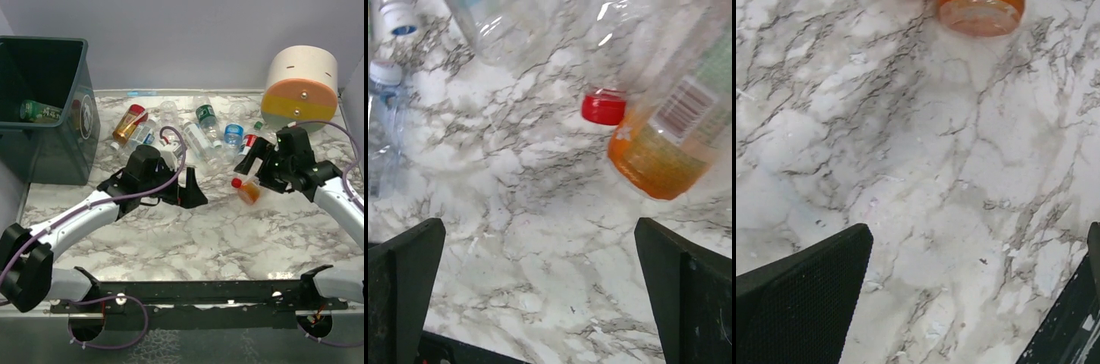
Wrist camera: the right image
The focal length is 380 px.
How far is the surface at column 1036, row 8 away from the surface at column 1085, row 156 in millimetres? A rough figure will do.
156

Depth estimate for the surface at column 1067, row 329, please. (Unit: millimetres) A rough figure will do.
356

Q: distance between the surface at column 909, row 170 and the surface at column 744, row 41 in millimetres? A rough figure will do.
128

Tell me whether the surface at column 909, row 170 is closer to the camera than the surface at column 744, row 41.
no

